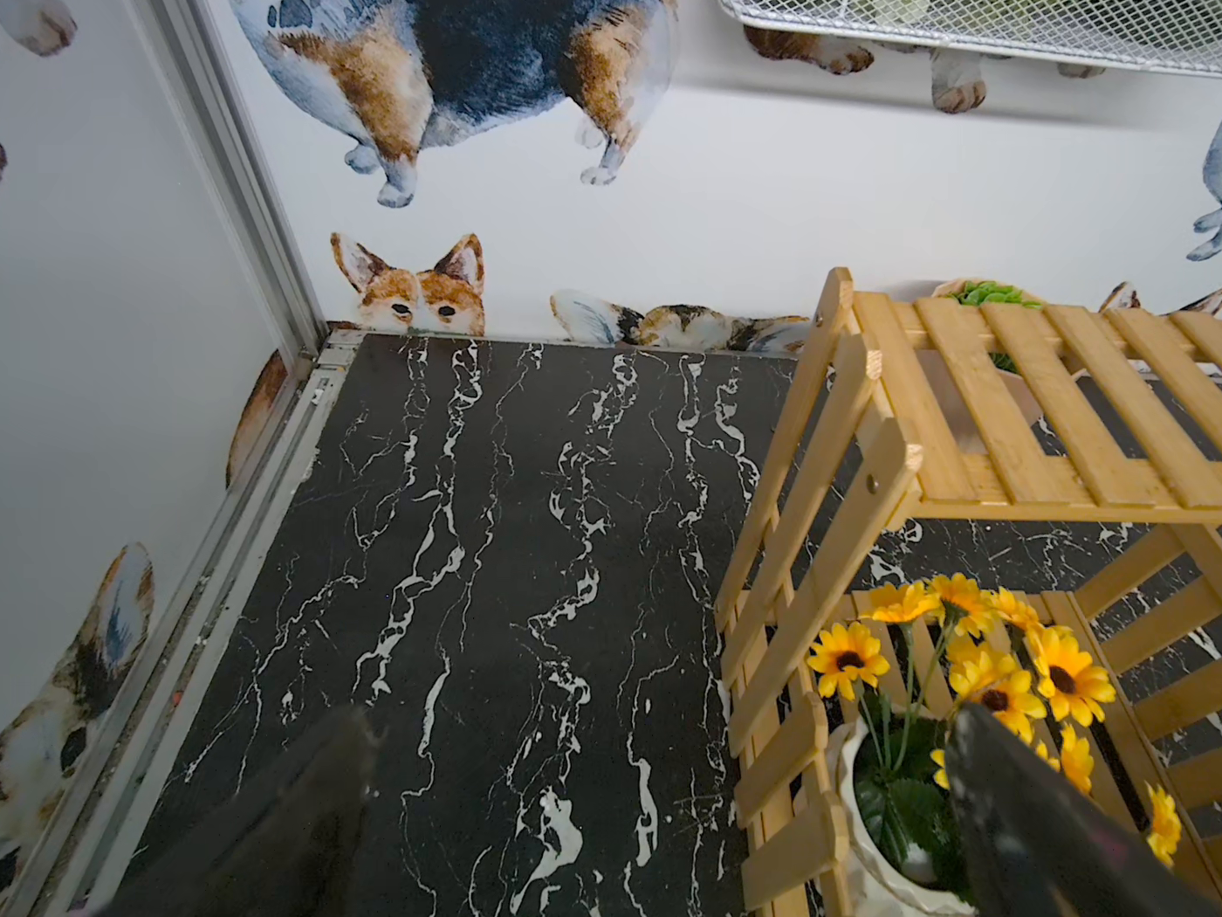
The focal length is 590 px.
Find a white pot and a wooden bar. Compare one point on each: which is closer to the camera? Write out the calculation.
White pot: at (903, 910), depth ≈ 26.1 cm
Wooden bar: at (1160, 433), depth ≈ 20.8 cm
Comparison: 20.8 < 26.1
Answer: wooden bar
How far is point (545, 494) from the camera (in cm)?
50.1
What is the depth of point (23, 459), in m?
0.334
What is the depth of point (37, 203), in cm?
33.2
